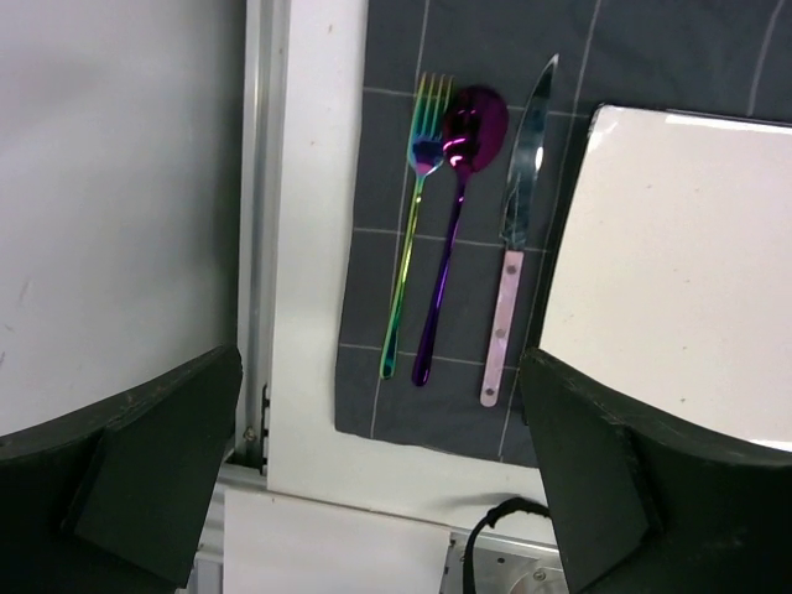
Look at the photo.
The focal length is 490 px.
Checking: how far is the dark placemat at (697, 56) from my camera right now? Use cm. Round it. 28
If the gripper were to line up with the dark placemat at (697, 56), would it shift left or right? right
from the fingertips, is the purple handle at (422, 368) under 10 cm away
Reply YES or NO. NO
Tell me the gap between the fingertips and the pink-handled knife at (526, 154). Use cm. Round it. 21
